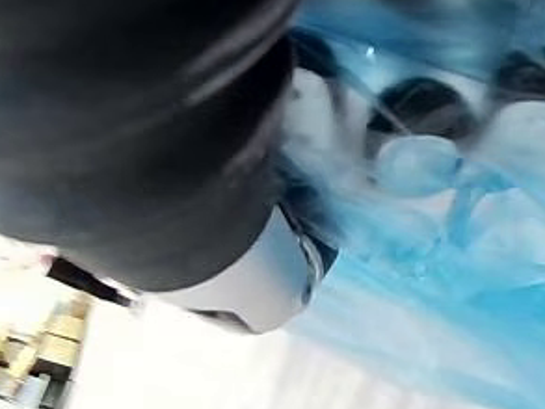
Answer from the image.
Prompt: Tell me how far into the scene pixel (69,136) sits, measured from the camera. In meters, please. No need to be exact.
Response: 0.07

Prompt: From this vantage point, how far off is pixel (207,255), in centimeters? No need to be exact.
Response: 10

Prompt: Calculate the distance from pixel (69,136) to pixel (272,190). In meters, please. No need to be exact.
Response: 0.04

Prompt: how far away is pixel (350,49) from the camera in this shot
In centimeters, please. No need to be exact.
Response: 10

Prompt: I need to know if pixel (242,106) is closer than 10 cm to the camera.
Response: Yes

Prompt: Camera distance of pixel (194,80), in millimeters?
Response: 68

